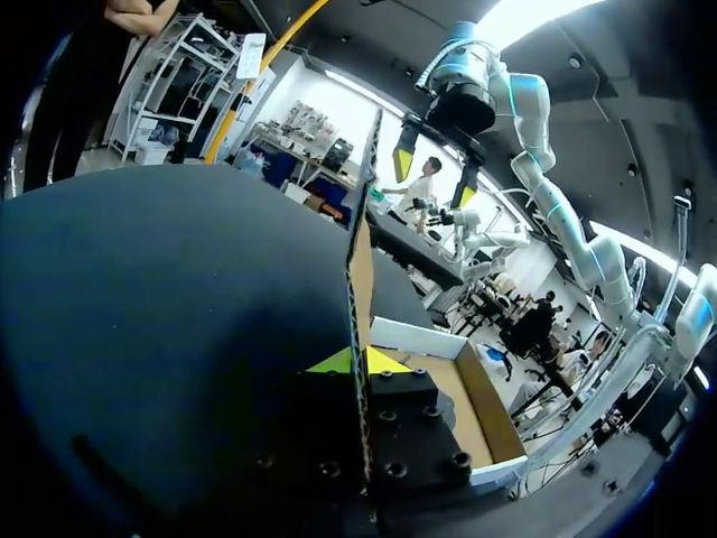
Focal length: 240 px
please estimate depth for point (249, 285)
[millimeters]

245 mm

What's the distance from my viewpoint to point (212, 256), in millimeters?

243 mm

Roughly how much farther back than point (231, 343) is point (446, 316), in millimeters?

1834 mm

